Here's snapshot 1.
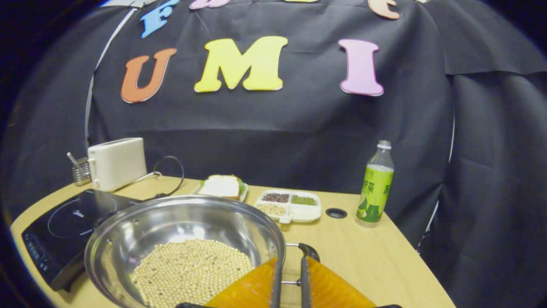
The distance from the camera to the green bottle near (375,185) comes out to 37.0 centimetres.
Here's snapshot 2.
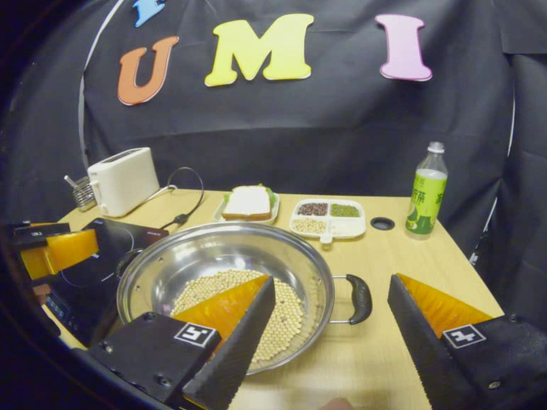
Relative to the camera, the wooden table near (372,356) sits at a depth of 19.8 centimetres.
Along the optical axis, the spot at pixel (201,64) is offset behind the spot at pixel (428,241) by 24.4 centimetres.
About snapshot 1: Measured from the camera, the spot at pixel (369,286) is 19.8 centimetres away.
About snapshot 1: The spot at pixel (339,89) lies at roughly 69.1 centimetres from the camera.
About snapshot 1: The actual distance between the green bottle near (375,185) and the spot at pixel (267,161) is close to 45.3 centimetres.
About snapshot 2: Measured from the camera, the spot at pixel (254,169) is 76.9 centimetres away.
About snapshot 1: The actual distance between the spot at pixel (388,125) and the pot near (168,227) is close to 79.0 centimetres.
